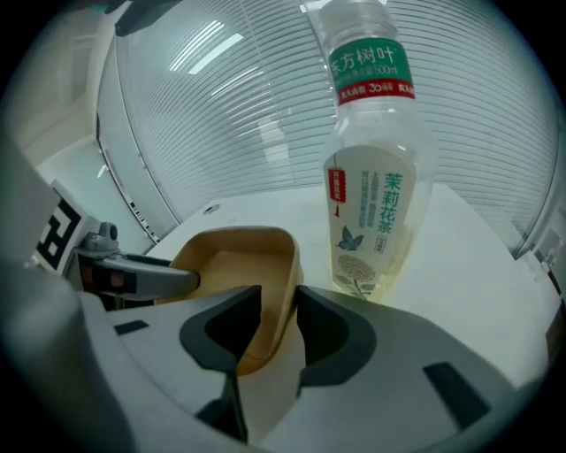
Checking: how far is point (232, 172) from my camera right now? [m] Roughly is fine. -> 0.45
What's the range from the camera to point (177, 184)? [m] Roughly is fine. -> 0.60
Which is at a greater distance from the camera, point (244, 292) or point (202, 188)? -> point (202, 188)
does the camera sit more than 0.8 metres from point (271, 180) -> no
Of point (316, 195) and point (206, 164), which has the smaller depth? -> point (316, 195)
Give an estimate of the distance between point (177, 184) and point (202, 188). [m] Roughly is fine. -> 0.21
